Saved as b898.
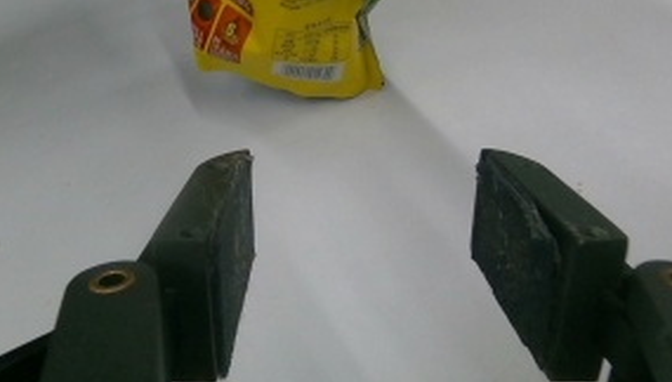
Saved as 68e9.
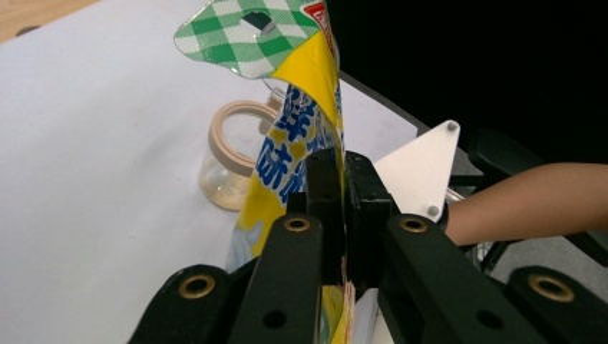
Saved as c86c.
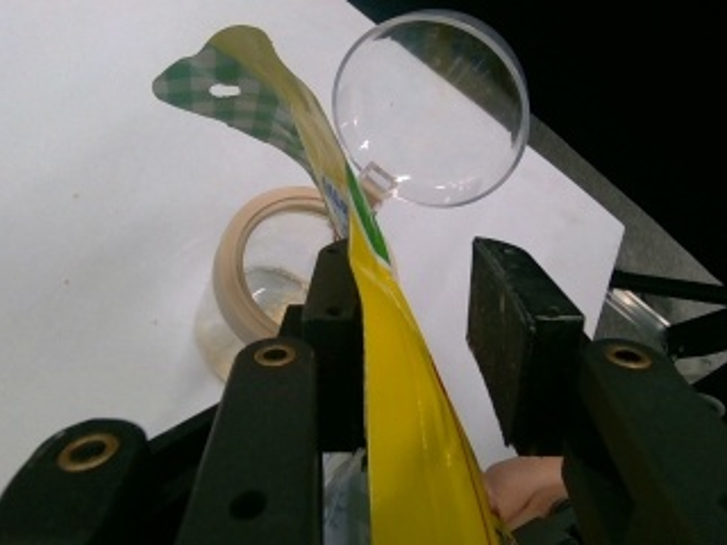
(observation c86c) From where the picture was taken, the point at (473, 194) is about 20cm away.
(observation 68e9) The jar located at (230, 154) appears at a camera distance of 27cm.
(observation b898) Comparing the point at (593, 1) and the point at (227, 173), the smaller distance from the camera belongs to the point at (227, 173).
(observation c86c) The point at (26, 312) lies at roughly 24cm from the camera.
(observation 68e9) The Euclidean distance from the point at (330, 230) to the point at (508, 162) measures 43cm.
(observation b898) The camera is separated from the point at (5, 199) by 25cm.
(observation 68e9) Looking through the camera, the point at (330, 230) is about 9cm away.
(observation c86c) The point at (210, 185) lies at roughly 31cm from the camera.
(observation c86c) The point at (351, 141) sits 22cm from the camera.
